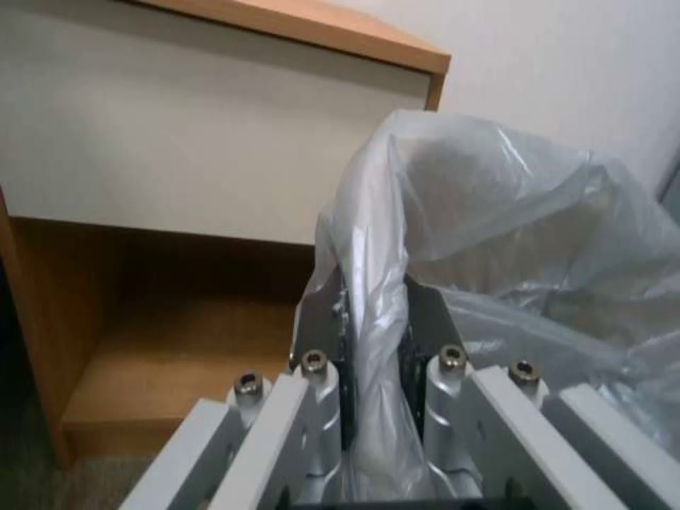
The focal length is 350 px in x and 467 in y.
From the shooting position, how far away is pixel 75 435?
1.408 ft

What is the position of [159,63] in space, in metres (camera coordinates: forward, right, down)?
(0.282, -0.150, -0.122)

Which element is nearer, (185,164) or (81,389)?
(185,164)

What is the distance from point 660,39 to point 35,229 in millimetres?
994

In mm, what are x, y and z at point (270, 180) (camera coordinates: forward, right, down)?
(341, -68, -58)

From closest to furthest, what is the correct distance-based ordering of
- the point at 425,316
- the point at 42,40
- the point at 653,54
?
the point at 425,316 → the point at 42,40 → the point at 653,54

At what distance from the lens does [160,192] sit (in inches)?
12.75

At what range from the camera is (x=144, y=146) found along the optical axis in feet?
1.002

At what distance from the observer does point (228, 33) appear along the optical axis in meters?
0.284

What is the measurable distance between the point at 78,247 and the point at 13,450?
0.699 ft

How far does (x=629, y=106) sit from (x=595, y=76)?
110mm

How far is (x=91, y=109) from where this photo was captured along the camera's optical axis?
28.6 centimetres

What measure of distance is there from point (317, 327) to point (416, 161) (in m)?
0.074

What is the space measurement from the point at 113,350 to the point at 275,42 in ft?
1.343

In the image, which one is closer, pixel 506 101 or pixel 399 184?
pixel 399 184

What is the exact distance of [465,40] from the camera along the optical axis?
61.7 centimetres

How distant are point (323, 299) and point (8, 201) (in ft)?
1.125

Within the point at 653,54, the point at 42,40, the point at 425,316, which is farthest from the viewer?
the point at 653,54

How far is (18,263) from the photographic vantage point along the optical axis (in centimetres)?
32.5

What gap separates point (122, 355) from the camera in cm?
48.7

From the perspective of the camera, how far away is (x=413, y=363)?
103 mm

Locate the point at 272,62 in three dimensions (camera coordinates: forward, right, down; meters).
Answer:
(0.299, -0.059, -0.128)

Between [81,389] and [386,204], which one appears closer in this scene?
[386,204]
